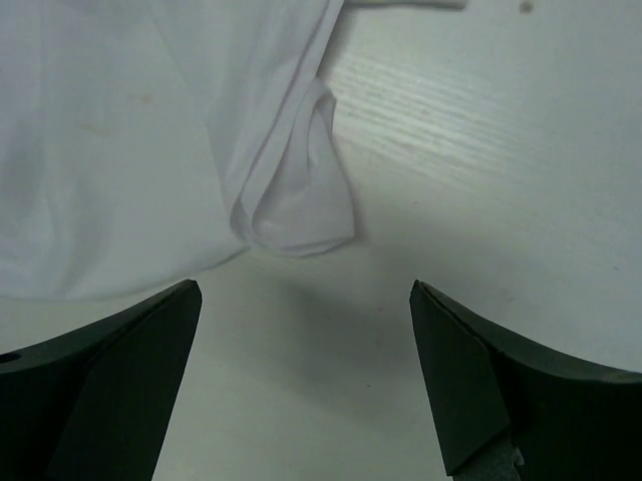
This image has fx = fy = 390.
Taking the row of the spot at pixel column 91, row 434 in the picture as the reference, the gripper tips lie above it.
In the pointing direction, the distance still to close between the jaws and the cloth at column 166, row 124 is 5.1 inches.
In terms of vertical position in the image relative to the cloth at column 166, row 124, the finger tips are further down.
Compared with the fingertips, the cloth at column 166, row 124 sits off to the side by 3.6 inches left.
